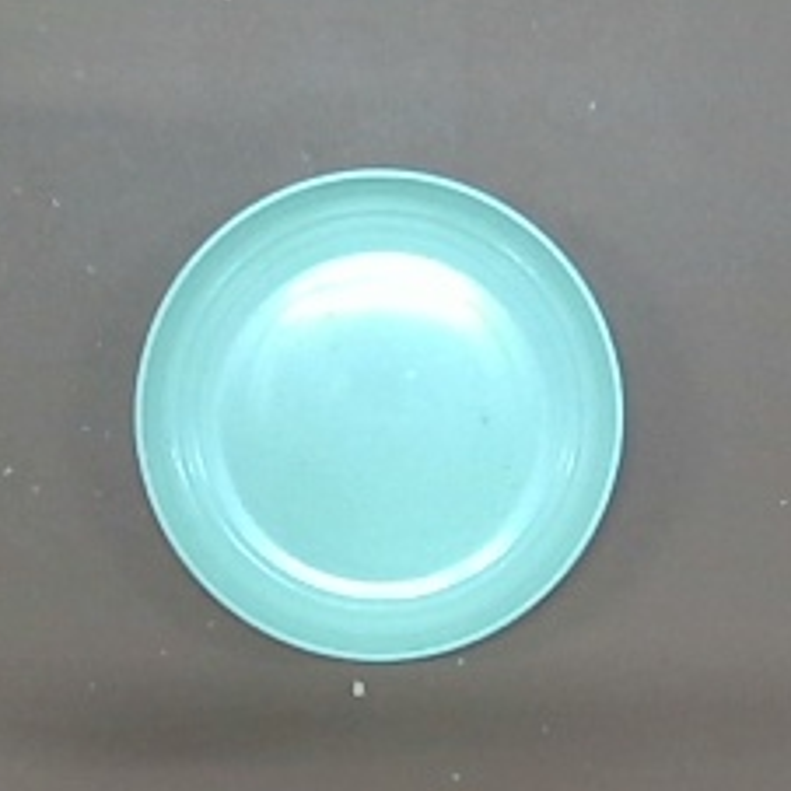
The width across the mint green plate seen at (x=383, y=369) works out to 197 mm.
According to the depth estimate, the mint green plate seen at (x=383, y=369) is 564 mm from the camera.
